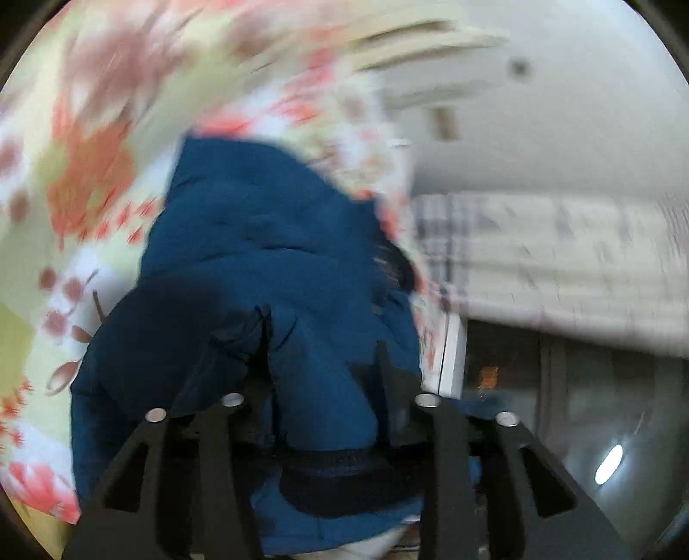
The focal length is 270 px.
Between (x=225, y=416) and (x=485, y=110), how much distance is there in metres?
1.25

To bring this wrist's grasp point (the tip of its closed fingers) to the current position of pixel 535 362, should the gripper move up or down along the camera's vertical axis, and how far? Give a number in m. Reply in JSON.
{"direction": "down", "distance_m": 0.378}

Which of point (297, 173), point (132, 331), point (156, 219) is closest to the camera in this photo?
point (132, 331)

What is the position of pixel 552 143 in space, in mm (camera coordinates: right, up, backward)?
(933, 636, -794)

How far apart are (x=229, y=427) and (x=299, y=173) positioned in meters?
0.21

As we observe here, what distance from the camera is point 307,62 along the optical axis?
0.23 m

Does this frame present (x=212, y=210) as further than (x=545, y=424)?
No

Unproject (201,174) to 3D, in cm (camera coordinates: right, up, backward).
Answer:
(-9.6, 7.4, -14.7)

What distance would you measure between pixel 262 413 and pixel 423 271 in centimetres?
65.1

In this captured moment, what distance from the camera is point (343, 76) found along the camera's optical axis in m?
0.33

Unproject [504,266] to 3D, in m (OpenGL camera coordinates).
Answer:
(0.582, 0.069, -0.854)

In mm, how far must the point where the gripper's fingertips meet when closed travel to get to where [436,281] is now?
931

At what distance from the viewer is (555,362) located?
0.99m

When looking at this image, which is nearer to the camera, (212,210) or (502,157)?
(212,210)

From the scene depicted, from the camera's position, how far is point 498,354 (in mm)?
1221

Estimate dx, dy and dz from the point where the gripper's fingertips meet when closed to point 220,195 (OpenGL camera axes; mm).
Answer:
(-81, 92, -21)

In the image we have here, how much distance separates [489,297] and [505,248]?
12.47 inches

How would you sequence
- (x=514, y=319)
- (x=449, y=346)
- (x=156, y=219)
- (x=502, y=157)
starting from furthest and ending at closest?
(x=502, y=157)
(x=449, y=346)
(x=514, y=319)
(x=156, y=219)

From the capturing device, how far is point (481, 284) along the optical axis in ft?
2.77

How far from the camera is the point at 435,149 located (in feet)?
3.54

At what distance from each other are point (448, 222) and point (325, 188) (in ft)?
2.98

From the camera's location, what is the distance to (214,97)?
139 millimetres

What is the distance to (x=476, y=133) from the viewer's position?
0.94 m

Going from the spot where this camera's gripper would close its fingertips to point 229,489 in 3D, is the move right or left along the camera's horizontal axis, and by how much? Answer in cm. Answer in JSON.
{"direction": "left", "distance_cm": 2.4}

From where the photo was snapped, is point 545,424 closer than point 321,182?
No

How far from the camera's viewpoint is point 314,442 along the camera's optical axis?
69 millimetres

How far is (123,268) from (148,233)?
27 millimetres
